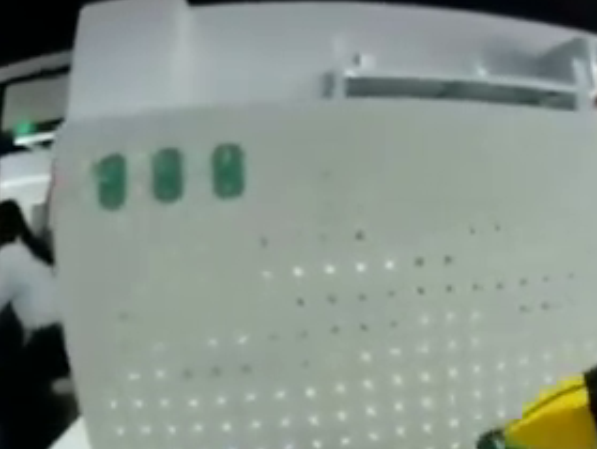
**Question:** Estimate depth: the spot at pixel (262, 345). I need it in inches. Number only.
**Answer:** 14.5

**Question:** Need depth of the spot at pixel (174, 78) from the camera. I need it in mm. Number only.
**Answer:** 2658

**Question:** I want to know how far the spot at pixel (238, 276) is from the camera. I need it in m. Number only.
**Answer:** 0.368

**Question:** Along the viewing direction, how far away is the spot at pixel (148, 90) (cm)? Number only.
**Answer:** 263.6

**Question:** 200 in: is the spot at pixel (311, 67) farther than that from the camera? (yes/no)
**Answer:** no

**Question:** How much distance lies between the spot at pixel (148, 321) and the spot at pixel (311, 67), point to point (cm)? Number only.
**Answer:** 268.6

